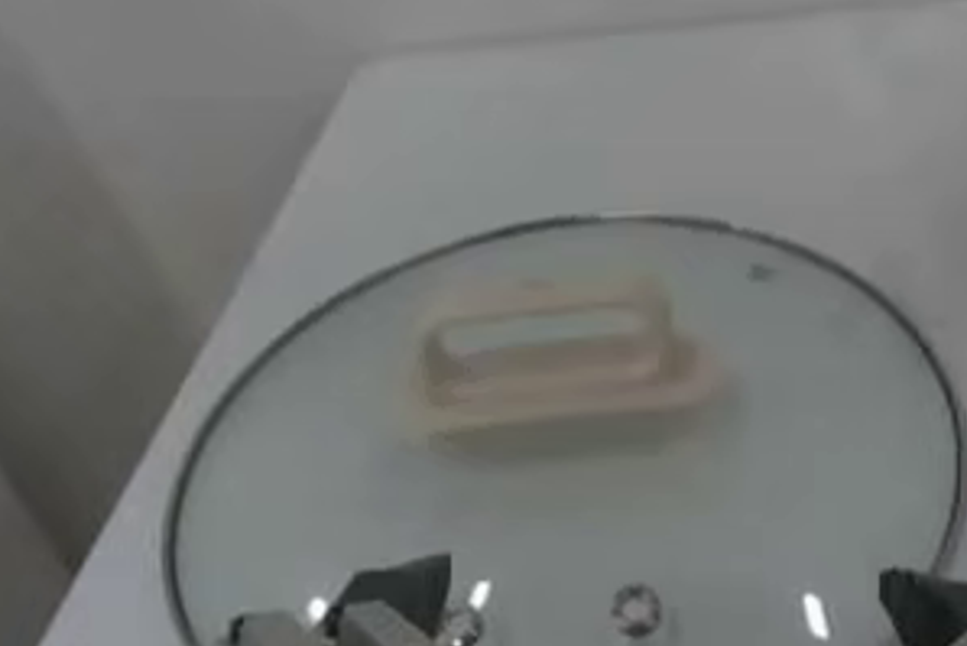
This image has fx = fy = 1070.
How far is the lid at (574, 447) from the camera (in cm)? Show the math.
Physical span ≈ 28.1 cm
Edge pixels: (196, 447), (962, 447)
Span in pixels = 962 - 196 = 766 px
Distance from the camera = focal length × physical span / span in pixels = 1070 × 28.1 / 766 = 39.3 cm
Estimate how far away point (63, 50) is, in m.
0.685
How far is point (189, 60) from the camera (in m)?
0.690
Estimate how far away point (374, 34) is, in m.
0.680
